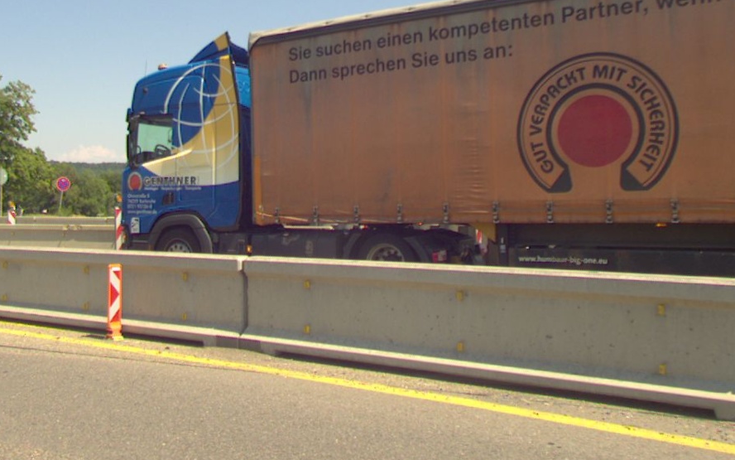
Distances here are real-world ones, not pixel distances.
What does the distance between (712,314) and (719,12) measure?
5.45m

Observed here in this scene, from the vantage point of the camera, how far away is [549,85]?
10.5 meters

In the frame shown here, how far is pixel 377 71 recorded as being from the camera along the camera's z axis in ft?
37.9

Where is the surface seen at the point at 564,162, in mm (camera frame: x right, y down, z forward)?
(2341, -807, 10420)

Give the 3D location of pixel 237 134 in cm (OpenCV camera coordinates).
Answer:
(-203, -144, 1261)

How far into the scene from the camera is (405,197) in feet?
37.5

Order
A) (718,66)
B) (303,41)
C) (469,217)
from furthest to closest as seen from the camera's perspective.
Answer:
(303,41), (469,217), (718,66)

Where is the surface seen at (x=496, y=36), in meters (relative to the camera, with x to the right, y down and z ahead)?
(1.62, -2.42, 10.79)

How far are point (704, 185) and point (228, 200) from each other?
258 inches

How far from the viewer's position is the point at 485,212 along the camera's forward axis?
35.8 feet

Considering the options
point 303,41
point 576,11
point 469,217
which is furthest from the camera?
point 303,41

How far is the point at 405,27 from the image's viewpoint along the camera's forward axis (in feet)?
37.3

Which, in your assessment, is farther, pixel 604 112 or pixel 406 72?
pixel 406 72

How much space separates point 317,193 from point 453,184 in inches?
81.7

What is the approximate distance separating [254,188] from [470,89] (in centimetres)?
360

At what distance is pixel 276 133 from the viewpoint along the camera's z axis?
40.2 ft

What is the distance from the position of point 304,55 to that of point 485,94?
2825mm

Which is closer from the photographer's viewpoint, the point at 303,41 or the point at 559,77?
the point at 559,77

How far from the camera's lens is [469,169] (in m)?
11.0

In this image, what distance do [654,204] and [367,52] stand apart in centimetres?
420

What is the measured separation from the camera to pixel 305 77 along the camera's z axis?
12114 millimetres

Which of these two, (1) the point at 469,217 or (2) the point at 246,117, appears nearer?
(1) the point at 469,217

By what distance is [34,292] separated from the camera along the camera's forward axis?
844cm
